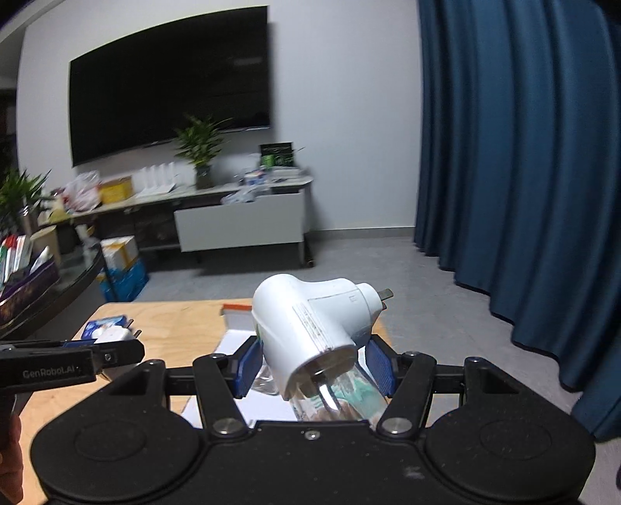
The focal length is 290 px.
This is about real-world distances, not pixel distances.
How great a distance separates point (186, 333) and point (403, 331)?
82.7 cm

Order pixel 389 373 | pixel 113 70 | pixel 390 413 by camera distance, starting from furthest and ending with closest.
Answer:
1. pixel 113 70
2. pixel 389 373
3. pixel 390 413

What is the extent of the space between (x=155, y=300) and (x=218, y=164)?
0.886m

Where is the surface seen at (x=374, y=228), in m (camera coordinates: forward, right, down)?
(1.892, 0.414, -0.301)

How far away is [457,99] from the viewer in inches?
43.29

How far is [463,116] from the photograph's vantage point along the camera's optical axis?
1.119 meters

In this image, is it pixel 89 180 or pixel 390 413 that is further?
pixel 89 180

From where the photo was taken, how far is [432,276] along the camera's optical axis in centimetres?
144.3

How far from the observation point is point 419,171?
1.595 metres

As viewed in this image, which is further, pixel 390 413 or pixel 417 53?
pixel 417 53

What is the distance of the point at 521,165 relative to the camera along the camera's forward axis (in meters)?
0.836

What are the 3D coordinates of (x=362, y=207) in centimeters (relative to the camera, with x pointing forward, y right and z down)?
(182.6, 32.4, -42.7)

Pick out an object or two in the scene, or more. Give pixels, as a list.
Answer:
- clear bottle (352, 396)

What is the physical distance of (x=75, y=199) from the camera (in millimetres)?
1218

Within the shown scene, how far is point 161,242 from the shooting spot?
4.742 feet

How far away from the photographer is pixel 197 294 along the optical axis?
1318mm

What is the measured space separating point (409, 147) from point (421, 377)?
1834 mm

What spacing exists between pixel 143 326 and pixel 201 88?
1475mm
